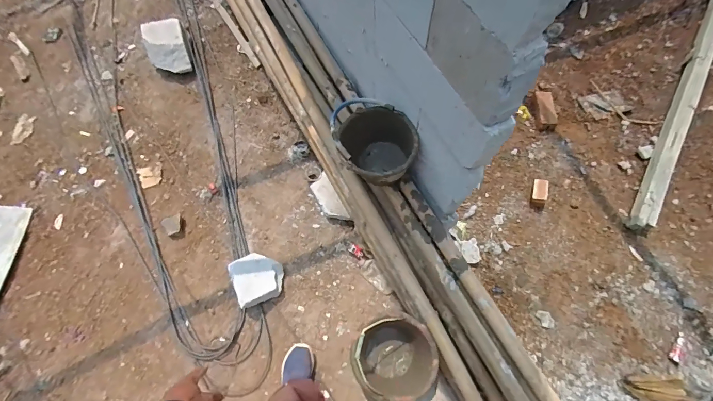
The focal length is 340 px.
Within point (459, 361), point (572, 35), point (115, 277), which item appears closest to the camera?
point (459, 361)

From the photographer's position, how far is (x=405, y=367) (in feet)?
4.123

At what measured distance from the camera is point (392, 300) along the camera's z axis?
4.488ft

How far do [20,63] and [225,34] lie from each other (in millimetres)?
1112

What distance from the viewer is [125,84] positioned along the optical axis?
1811 mm

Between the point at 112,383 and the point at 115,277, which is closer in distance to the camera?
the point at 112,383

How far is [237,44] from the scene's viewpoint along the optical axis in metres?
1.878

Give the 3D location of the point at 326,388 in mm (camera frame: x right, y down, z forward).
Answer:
(-111, 704, 1270)

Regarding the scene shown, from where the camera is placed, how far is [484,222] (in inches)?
59.12

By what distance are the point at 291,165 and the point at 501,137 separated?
105.3 cm

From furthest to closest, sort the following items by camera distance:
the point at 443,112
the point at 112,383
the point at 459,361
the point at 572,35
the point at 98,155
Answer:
the point at 572,35, the point at 98,155, the point at 112,383, the point at 459,361, the point at 443,112

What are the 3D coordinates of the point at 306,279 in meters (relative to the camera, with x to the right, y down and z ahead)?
(-0.212, 0.332, 1.431)

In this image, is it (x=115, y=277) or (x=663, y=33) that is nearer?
(x=115, y=277)

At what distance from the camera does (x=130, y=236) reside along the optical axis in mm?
1507

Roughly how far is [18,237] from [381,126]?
1.657m

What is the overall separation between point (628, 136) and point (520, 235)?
0.734 metres

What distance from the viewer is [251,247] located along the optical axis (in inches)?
57.74

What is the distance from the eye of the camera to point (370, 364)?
1291 mm

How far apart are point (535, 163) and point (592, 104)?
44.7 cm

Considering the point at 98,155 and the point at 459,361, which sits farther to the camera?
the point at 98,155

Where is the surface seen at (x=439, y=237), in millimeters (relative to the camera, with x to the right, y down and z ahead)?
(290, 129, 1189)

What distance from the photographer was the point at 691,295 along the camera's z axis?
4.251 feet

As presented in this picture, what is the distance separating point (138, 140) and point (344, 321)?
4.403 feet
